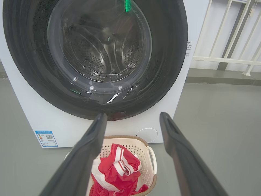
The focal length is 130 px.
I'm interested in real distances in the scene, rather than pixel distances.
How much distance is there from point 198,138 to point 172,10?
25.11 inches

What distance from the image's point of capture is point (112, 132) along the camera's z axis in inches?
22.63

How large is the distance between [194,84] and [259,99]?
52.2cm

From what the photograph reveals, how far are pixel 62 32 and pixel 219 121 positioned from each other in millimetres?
942

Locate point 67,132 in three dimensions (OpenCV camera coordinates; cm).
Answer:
(-25.8, 14.3, 55.3)

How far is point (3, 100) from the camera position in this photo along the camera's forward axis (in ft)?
2.931

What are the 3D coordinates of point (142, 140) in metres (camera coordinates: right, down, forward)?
(0.047, 0.164, 0.509)

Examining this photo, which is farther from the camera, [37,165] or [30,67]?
[37,165]

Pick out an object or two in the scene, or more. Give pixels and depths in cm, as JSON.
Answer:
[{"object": "bare steel drum", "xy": [100, 54], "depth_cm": 41.7}]

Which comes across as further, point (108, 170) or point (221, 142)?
point (221, 142)

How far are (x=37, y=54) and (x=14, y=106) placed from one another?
2.365 ft

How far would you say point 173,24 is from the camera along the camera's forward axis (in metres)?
0.322

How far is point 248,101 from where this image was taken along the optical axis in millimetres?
1027

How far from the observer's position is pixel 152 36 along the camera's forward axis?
0.352 m

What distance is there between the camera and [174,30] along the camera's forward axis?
33.0cm

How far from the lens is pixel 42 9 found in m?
0.303

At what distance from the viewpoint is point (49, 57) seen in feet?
1.228
